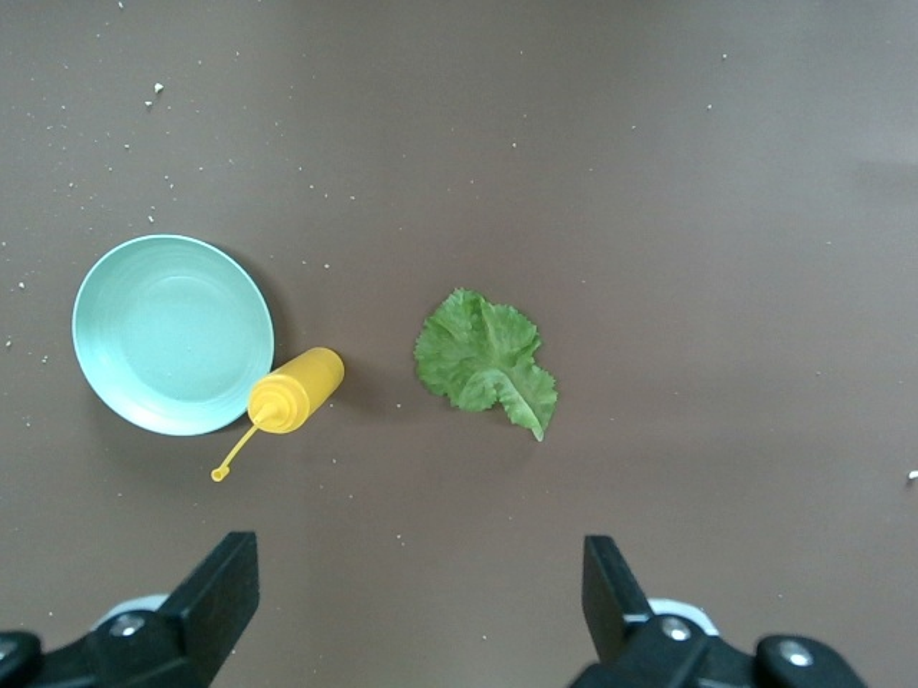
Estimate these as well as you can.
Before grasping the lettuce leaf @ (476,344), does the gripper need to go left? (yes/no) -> No
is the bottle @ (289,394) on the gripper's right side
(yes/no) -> No
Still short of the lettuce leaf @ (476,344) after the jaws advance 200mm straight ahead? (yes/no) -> Yes
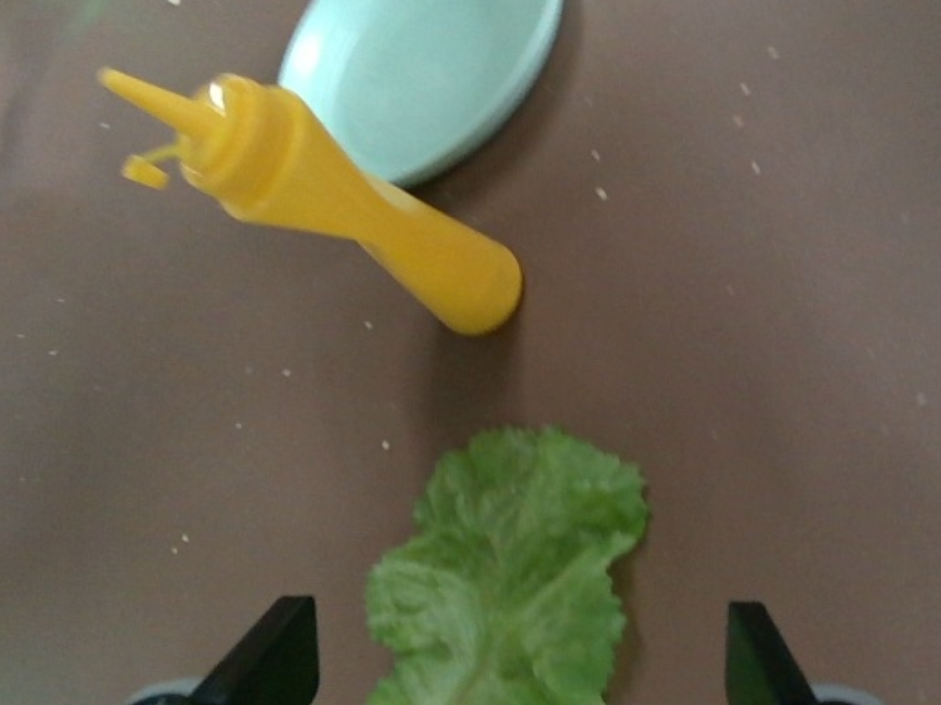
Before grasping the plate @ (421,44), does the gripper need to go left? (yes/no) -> Yes
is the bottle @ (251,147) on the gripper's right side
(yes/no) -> No
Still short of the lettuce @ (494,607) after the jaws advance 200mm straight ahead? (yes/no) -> No
